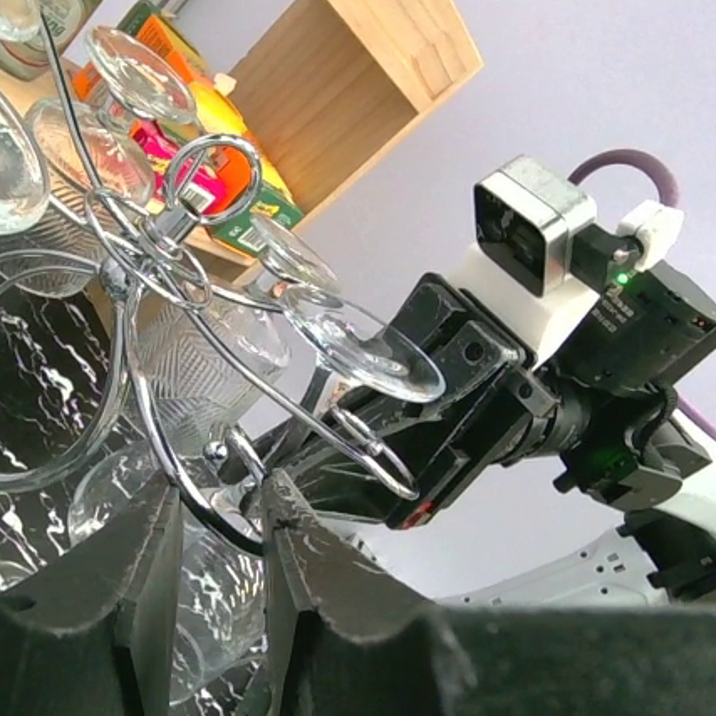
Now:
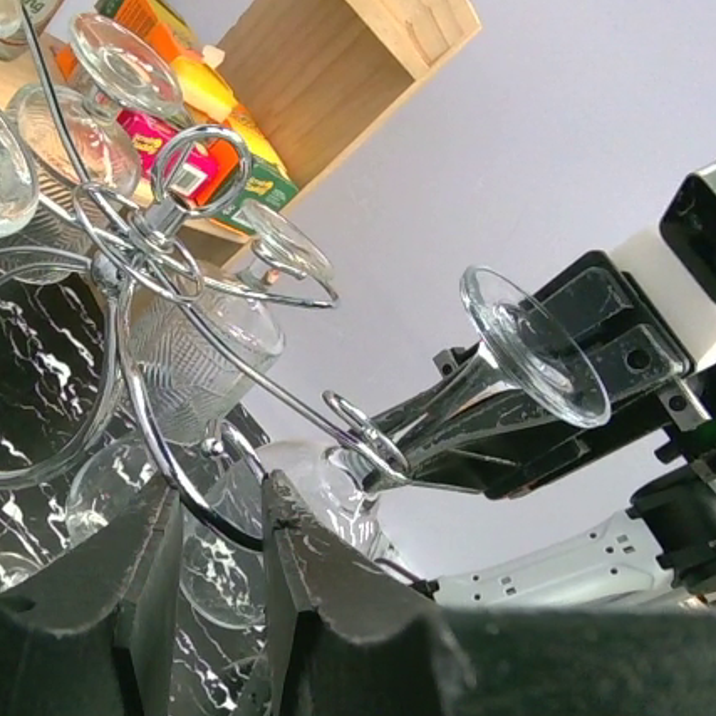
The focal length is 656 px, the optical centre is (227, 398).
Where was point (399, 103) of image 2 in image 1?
[403, 134]
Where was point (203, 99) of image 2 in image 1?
[214, 124]
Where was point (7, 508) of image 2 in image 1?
[7, 518]
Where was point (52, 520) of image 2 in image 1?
[51, 532]
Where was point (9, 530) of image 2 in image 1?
[8, 540]
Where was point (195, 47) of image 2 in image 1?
[207, 74]
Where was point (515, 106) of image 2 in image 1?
[514, 142]
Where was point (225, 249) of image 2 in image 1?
[231, 270]
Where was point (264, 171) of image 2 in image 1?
[270, 196]
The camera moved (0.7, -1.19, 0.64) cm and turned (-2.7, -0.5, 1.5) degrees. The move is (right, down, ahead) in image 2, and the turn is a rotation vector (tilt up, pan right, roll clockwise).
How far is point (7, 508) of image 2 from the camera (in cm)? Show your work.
In image 1: (7, 518)
Lens distortion: small
Without the rotation = (7, 518) rotated by (2.7, 0.5, -1.5) degrees = (18, 492)
Parallax in y = 492 - 508 = -16 px
Pixels from centre = 492 - 398 = 94 px
Depth = (focal length * move down - pixels from centre * move ahead) / parallax = (656 * (-1.19) - 94 * 0.64) / (-16) = (-780.64 - 60.16) / (-16) = -840.8 / (-16) = 52.5 cm
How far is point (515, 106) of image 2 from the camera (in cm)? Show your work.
In image 1: (514, 142)
Lens distortion: small
Without the rotation = (514, 142) rotated by (2.7, 0.5, -1.5) degrees = (519, 97)
Parallax in y = 97 - 106 = -9 px, too small to triangulate
Depth by eye ≈ 71.4 cm
